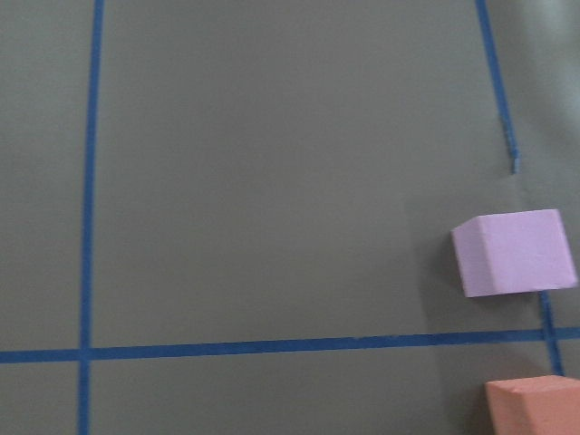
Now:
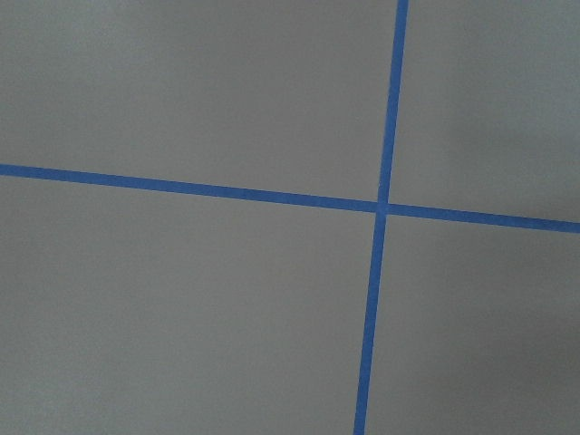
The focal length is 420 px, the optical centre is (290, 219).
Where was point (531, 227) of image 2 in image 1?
[213, 353]
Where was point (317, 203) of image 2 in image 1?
out of view
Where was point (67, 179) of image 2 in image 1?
out of view
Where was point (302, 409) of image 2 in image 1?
out of view
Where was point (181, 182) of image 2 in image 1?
out of view
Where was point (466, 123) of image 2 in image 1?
[136, 254]
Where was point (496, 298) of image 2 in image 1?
out of view
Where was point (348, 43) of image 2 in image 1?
[18, 191]
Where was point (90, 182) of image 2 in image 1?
out of view
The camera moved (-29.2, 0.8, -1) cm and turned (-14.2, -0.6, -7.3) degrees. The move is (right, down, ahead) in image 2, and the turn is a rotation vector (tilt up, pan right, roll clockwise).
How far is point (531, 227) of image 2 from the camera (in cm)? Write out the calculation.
Match in image 1: (213, 353)
Lens distortion: small
Corrected for the turn = (213, 353) rotated by (14.2, 0.6, 7.3) degrees = (212, 235)
Disparity in x = 212 - 531 = -319 px
Pixels from centre = 212 - 290 = -78 px
Depth = (focal length · move right - pixels from centre · move ahead) / disparity = (420 · (-29.2) - (-78) · (-1)) / (-319) = (-12264 - 78) / (-319) = -12342 / (-319) = 38.7 cm
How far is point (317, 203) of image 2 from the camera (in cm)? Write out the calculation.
Match in image 1: out of view, so can't triangulate
Depth ≈ 38.6 cm
